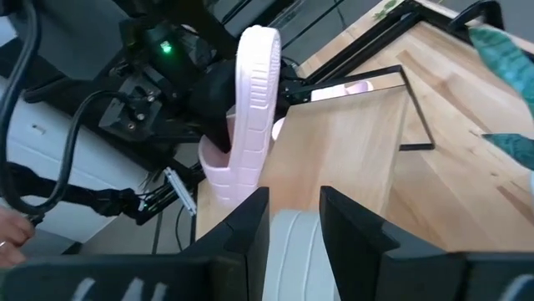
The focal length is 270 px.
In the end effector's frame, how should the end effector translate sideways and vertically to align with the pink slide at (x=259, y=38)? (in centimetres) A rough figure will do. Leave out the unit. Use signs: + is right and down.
(-2, -6)
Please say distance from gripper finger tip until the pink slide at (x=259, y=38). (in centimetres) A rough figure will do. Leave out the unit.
16
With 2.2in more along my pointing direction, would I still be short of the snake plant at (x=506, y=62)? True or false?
true
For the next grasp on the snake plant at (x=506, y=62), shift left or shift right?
right
